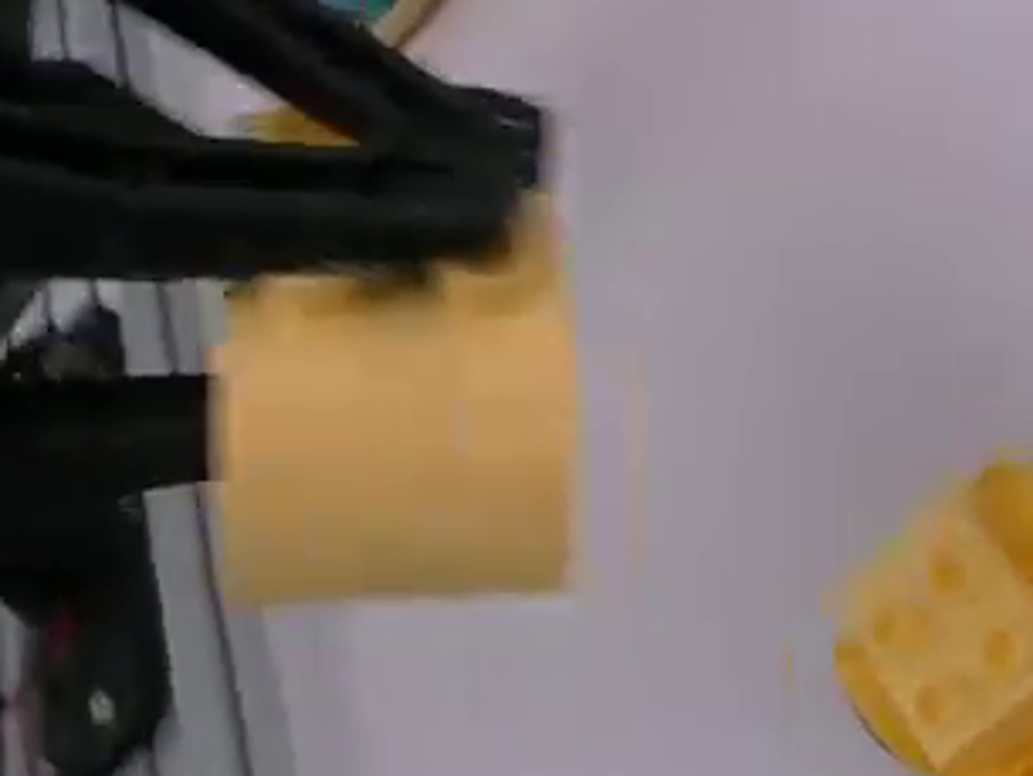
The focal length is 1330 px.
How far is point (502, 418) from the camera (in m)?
0.12
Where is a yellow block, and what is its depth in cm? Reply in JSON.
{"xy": [391, 418], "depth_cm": 11.8}
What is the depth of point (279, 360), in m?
0.12
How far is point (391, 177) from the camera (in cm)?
12.1
